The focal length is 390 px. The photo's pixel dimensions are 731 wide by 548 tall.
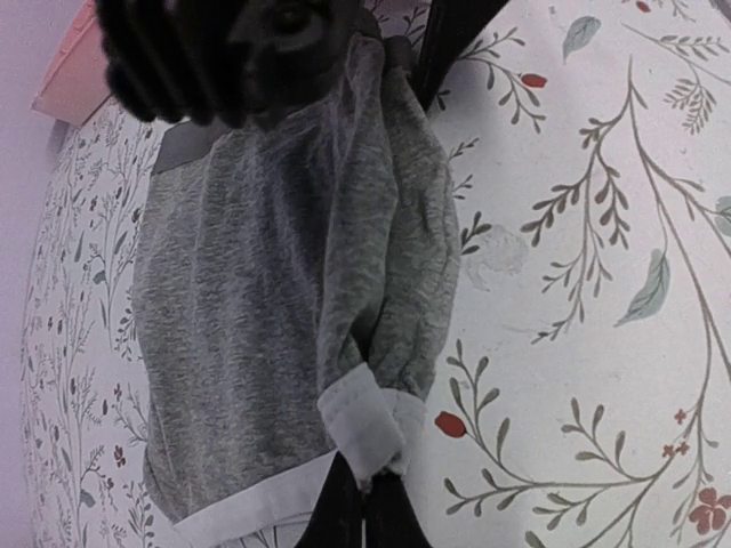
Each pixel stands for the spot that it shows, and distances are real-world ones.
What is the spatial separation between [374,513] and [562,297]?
8.6cm

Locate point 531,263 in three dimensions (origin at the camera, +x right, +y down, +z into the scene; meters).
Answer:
(0.056, -0.002, 0.120)

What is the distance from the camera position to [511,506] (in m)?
0.104

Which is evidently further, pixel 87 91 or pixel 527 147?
pixel 87 91

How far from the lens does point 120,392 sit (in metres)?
0.221

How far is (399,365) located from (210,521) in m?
0.113

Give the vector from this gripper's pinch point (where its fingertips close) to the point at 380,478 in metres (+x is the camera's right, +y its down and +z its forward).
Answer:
(0.004, -0.006, -0.018)

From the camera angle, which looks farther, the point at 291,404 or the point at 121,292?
the point at 121,292

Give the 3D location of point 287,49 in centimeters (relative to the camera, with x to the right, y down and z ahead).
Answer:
(-0.8, -2.4, 3.7)

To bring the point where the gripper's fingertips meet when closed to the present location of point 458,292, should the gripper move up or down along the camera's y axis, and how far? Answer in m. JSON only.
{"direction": "up", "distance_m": 0.044}

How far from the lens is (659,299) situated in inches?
3.80

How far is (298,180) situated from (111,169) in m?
0.263

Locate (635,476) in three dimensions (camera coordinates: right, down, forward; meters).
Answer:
(0.084, 0.064, 0.087)

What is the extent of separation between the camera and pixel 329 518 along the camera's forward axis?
0.205 ft

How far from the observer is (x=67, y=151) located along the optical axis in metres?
0.428

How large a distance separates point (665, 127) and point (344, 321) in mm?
131

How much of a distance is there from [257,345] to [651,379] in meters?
0.144

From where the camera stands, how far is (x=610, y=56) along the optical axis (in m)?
0.117

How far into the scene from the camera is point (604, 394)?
9.9cm

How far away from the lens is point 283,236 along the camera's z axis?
15.7cm

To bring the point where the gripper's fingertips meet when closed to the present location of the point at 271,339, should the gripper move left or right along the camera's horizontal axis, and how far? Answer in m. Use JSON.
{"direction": "left", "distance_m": 0.037}

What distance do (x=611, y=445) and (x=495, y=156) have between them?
0.351 feet

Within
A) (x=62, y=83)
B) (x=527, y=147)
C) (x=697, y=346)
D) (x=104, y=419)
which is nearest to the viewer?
(x=697, y=346)

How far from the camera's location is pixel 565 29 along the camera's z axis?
12.9cm

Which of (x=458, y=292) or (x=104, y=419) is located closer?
(x=458, y=292)

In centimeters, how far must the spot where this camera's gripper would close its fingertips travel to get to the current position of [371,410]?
1.5

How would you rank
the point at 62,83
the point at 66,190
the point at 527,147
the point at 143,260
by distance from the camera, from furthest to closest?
the point at 66,190
the point at 62,83
the point at 143,260
the point at 527,147
